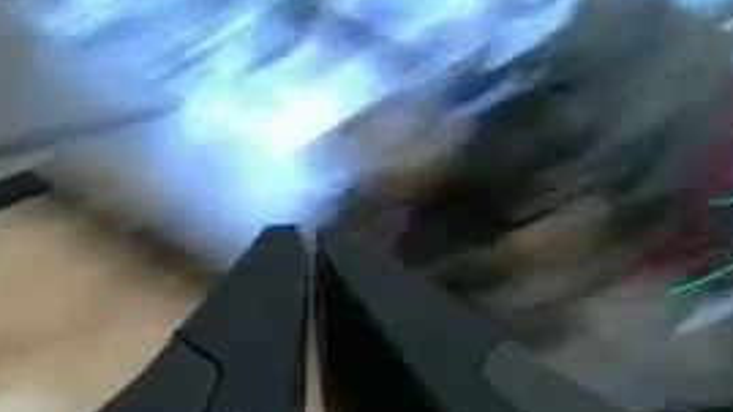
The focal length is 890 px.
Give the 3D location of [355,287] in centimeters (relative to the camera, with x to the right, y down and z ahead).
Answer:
(-0.1, 0.8, 8.9)

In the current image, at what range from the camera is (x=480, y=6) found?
133.05 inches

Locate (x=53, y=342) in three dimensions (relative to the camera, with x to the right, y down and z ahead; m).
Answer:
(-0.229, 0.100, 0.631)

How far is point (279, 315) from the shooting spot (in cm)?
8.0

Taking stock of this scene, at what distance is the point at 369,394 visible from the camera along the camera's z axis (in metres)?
0.082

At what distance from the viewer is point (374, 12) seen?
11.274ft

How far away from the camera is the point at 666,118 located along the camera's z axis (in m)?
2.947

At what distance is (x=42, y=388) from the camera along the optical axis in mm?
577

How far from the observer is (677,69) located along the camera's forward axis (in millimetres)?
2941

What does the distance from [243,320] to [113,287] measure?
712 millimetres

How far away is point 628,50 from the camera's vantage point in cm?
290.8

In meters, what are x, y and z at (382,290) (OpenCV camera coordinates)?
(0.001, 0.008, 0.088)

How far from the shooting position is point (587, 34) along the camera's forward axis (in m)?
2.887
